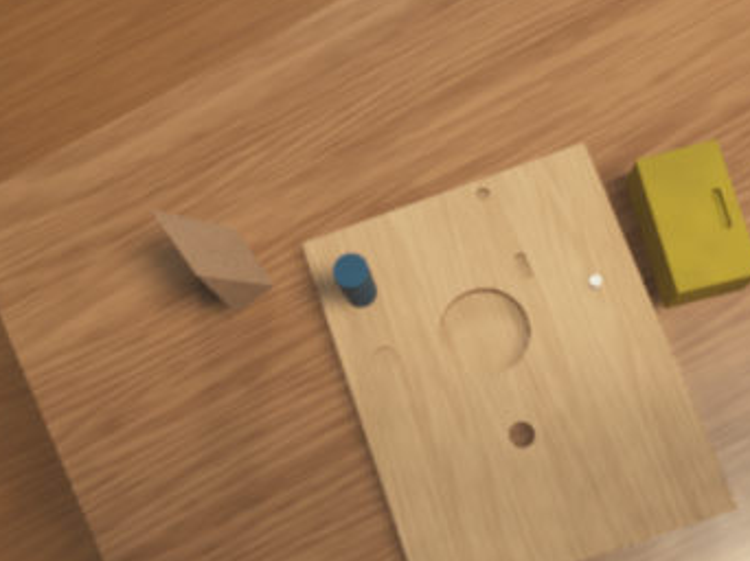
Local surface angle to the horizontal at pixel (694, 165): 0 degrees
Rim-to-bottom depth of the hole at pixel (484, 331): 9 millimetres
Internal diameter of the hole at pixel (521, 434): 14 millimetres
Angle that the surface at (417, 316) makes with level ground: 0 degrees
